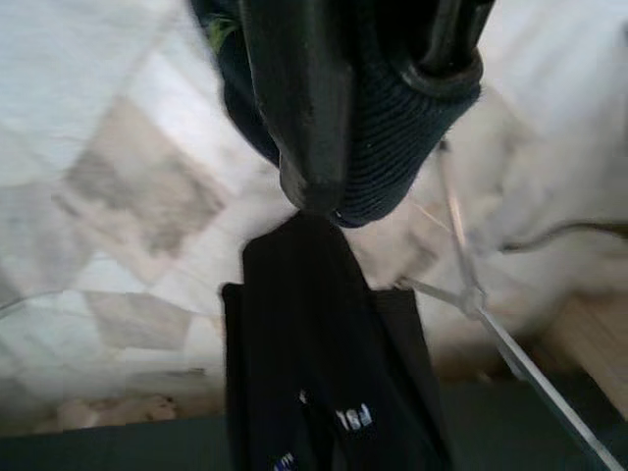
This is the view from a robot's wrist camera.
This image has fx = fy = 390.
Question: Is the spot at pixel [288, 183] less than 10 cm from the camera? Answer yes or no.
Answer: yes

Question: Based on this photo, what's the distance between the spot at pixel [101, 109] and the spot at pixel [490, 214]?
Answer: about 986 mm

